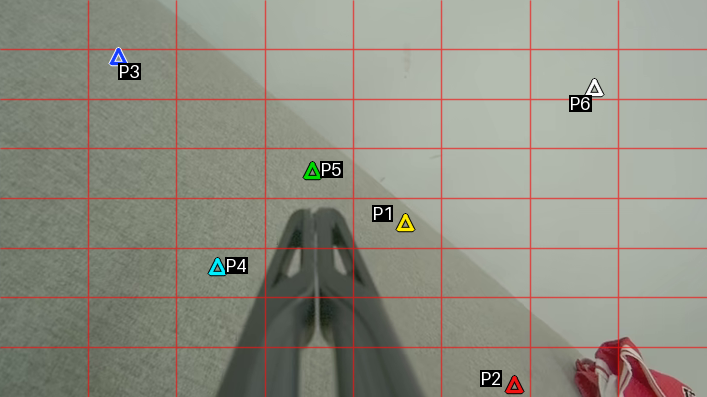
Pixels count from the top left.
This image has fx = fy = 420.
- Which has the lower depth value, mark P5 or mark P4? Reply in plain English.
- Weighing mark P5 against mark P4 for camera distance, the nearer is mark P4.
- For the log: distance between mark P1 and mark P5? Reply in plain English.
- The straight-line distance between mark P1 and mark P5 is 12.7 cm.
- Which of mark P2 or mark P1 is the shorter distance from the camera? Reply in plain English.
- When mark P2 and mark P1 are compared by distance to the camera, the closer is mark P2.
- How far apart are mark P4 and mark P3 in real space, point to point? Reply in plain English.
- distance from mark P4 to mark P3 is roughly 15.4 cm
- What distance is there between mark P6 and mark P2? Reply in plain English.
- The estimated distance from mark P2 to mark P6 is 50.9 cm.
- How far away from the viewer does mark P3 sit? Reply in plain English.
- The distance from the camera to mark P3 is 24.4 cm.
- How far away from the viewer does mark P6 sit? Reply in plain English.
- From the lens, mark P6 is about 67.3 cm away.
